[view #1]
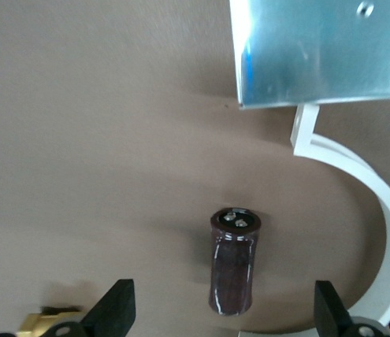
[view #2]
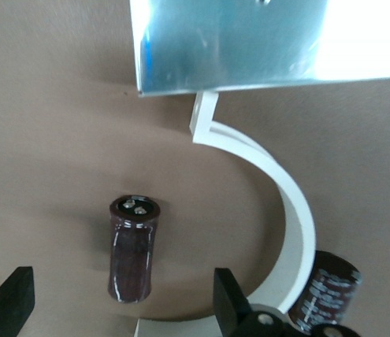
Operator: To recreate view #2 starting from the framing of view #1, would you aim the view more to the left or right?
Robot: right
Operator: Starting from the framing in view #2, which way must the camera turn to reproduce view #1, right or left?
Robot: left
